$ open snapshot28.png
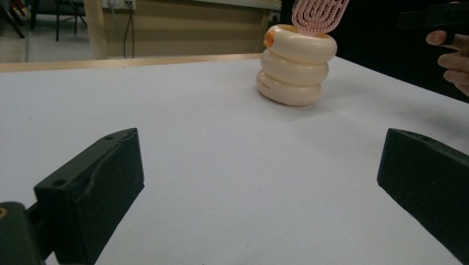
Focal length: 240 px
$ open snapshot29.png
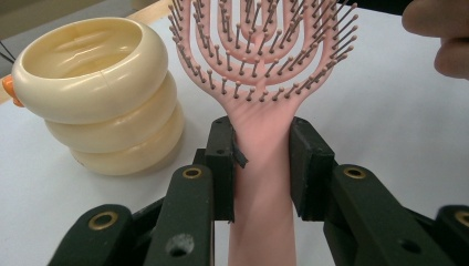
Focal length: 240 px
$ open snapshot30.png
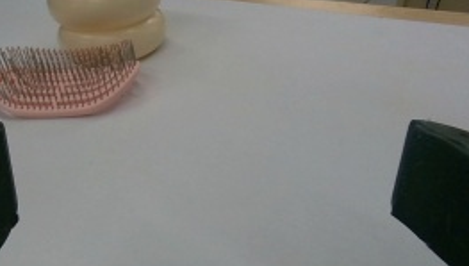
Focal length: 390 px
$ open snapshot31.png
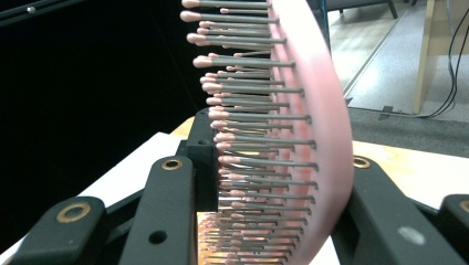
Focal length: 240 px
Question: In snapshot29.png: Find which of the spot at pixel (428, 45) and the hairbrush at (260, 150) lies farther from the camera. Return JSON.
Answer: {"estimate": "spot at pixel (428, 45)"}

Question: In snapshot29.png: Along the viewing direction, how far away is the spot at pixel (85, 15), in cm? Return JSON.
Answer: {"estimate_cm": 127.8}

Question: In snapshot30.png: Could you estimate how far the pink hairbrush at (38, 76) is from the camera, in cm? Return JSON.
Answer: {"estimate_cm": 28.5}

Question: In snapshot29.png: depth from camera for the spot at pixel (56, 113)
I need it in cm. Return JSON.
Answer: {"estimate_cm": 14.9}

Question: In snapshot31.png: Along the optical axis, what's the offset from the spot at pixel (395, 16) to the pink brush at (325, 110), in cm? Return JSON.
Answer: {"estimate_cm": -255.4}

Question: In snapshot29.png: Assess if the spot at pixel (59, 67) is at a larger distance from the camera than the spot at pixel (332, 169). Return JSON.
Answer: {"estimate": true}

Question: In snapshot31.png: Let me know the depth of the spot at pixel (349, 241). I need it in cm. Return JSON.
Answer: {"estimate_cm": 6.7}

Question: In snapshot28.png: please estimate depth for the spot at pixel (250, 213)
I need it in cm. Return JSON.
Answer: {"estimate_cm": 18.5}

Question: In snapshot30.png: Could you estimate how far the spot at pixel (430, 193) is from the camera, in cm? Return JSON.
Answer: {"estimate_cm": 8.9}

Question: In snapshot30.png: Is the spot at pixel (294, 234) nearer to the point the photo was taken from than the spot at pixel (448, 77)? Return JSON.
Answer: {"estimate": true}

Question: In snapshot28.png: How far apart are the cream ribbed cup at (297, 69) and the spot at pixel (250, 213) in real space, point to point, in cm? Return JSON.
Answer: {"estimate_cm": 21.8}

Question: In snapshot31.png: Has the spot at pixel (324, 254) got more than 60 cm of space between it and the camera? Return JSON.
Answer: {"estimate": false}

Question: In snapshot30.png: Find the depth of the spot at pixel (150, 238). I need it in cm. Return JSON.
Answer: {"estimate_cm": 17.4}

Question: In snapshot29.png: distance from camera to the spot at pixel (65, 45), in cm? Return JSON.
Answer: {"estimate_cm": 18.9}

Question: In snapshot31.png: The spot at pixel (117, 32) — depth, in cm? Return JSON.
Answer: {"estimate_cm": 104.0}

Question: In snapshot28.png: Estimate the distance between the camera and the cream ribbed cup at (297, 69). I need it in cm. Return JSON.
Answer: {"estimate_cm": 32.6}

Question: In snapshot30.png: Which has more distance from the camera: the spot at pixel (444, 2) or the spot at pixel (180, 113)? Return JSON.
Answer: {"estimate": "spot at pixel (444, 2)"}

